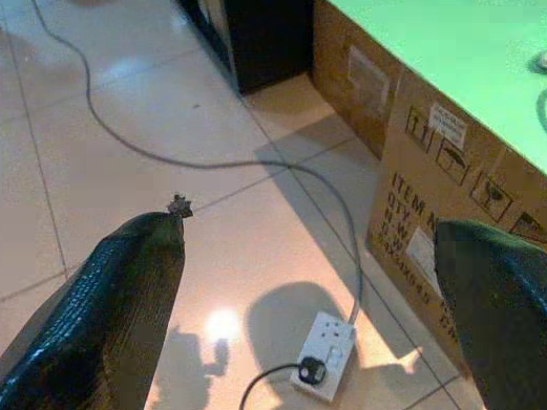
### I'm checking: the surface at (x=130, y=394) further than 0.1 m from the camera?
No

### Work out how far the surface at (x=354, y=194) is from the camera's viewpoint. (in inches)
36.4 in

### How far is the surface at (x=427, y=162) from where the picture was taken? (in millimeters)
546 mm

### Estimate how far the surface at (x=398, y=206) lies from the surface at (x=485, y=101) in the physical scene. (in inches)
14.0 in

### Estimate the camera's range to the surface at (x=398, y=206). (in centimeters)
67.8 cm

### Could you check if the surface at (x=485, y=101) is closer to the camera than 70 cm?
Yes

